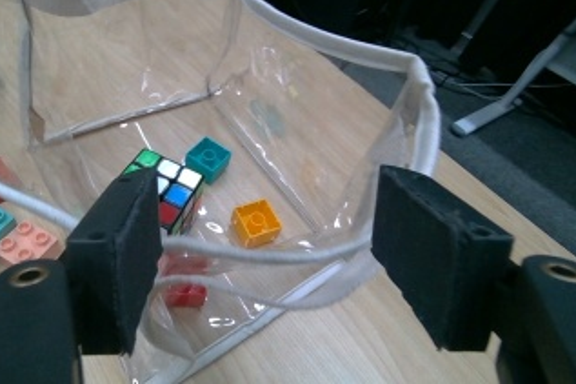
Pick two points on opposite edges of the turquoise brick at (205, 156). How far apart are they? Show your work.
Actual size ≈ 3.5 cm
Edge pixels: (194, 147), (223, 170)
Size in pixels = sqrt((223 - 194)^2 + (170 - 147)^2) = 37 px
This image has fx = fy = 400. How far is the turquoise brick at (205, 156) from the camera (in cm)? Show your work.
Depth = focal length * actual size / size in pixels = 400 * 3.5 / 37 = 37.8 cm
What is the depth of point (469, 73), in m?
1.975
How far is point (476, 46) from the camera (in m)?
1.918
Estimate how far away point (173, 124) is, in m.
0.418
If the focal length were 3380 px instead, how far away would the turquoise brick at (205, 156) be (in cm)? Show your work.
Depth = focal length * actual size / size in pixels = 3380 * 3.5 / 37 = 319.7 cm
